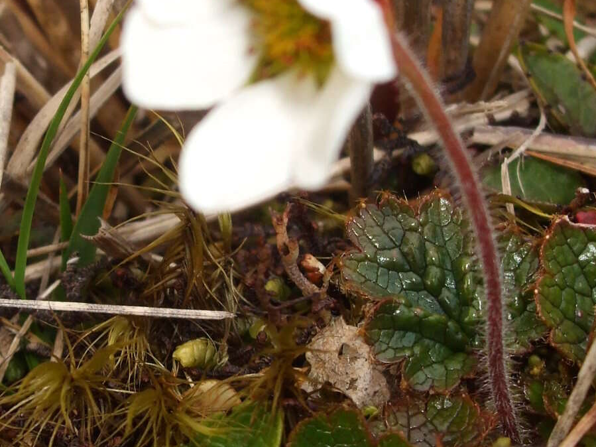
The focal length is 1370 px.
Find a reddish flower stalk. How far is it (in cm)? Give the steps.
Position in the image: (478, 230)
Edges: (402, 38), (516, 442)
Size in the image = √((516 − 402)² + (442 − 38)²) = 420 px
Real size ≈ 3.5 cm
Depth = focal length × real size / size in the image = 1370 × 3.5 / 420 = 11.4 cm
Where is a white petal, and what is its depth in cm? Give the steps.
Position in the image: (268, 142)
Edges: (180, 189), (368, 86)
Size in the image = √((368 − 180)² + (189 − 86)²) = 214 px
Real size ≈ 1.6 cm
Depth = focal length × real size / size in the image = 1370 × 1.6 / 214 = 10.2 cm
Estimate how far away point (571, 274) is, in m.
0.129
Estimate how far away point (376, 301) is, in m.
0.129
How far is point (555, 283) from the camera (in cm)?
12.8
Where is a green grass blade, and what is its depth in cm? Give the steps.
Position in the image: (42, 172)
Edges: (14, 291), (104, 38)
Size in the image = √((104 − 14)² + (291 − 38)²) = 269 px
Real size ≈ 2.6 cm
Depth = focal length × real size / size in the image = 1370 × 2.6 / 269 = 13.2 cm
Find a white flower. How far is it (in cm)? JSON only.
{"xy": [252, 67], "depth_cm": 10.8}
